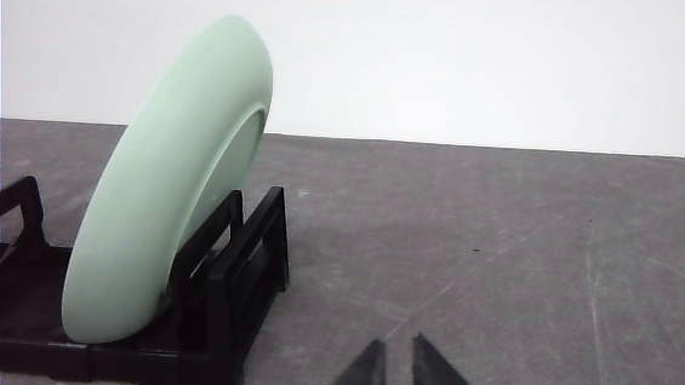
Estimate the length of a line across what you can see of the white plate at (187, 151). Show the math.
Physical size ≈ 17.6 cm
Opposite edges: (66, 333), (260, 40)
Size in the image = √((260 - 66)² + (333 - 40)²) = 351 px
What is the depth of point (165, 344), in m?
0.303
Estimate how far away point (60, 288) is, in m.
0.376
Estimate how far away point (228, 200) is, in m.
0.320
